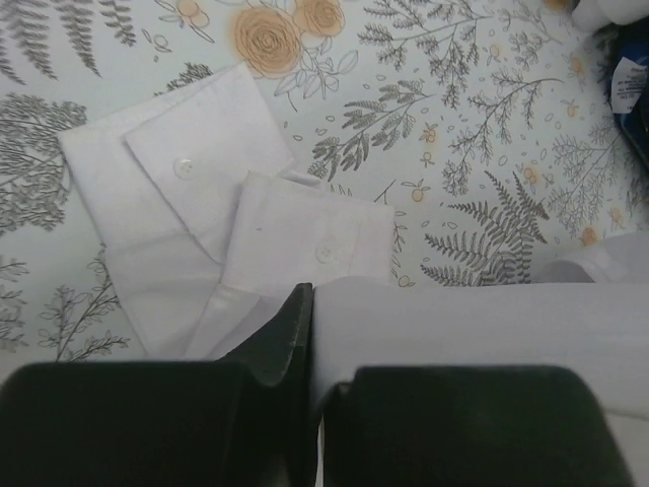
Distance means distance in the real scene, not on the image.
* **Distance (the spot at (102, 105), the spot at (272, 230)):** 3.9 in
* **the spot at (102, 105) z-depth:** 7.3 in
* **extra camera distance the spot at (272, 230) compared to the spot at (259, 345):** 4.9 in
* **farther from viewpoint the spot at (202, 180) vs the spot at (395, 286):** the spot at (395, 286)
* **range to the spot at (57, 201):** 6.9 in
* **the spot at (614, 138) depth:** 13.5 in
